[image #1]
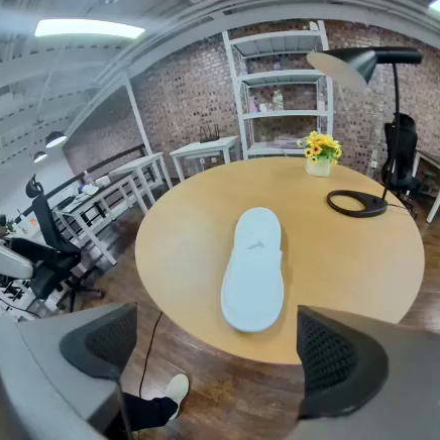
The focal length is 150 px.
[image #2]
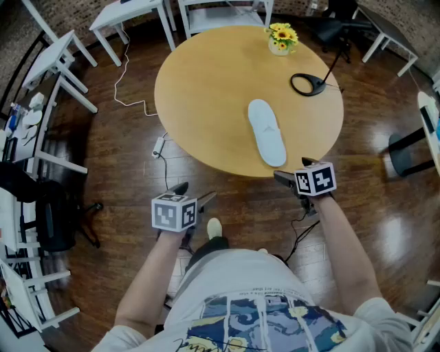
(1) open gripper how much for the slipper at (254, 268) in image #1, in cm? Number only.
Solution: 9.9
